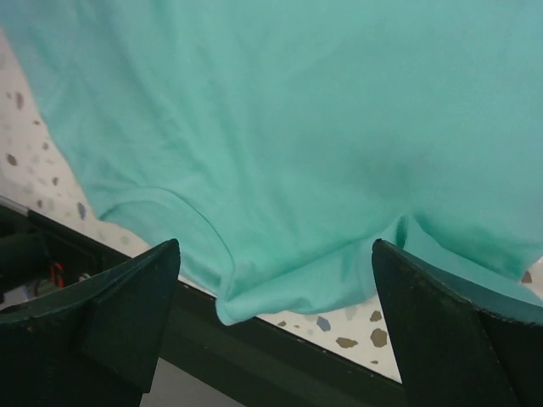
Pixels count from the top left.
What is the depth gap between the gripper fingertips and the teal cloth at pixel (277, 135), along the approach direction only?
Around 0.140 meters to go.
